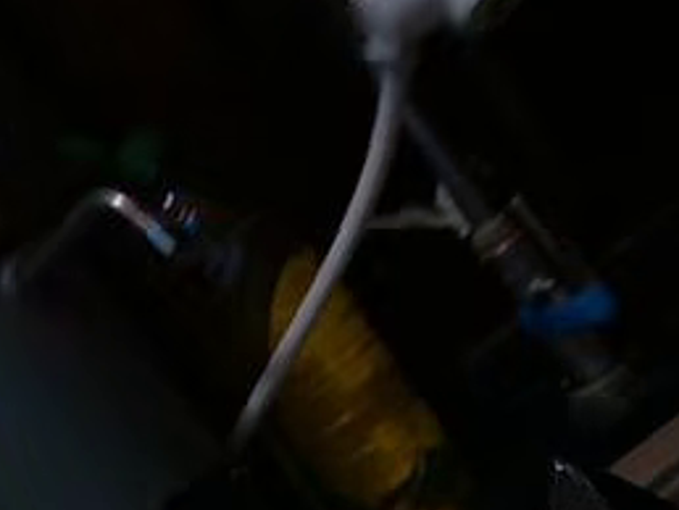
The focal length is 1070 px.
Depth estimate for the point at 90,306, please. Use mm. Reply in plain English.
Maybe 500 mm.
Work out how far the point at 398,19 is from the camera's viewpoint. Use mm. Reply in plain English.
I'd estimate 382 mm.
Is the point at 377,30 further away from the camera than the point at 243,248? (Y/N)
N
